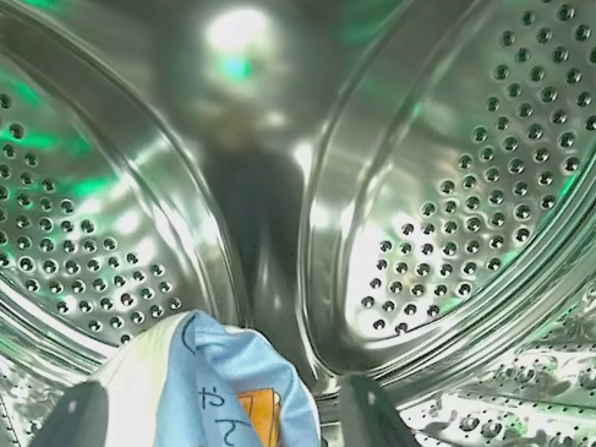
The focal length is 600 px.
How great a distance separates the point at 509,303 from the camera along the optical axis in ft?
1.351

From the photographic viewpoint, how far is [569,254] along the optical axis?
1.249 ft

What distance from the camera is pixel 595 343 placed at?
0.349 meters

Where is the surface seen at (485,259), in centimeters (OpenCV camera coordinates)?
(11.9, 2.4, 39.4)

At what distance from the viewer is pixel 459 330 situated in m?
0.408

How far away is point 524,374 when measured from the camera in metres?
0.375

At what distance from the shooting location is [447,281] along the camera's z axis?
39.7 centimetres

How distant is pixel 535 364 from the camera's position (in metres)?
0.374

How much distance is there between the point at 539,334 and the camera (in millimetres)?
387

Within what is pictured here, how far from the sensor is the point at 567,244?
0.381 metres
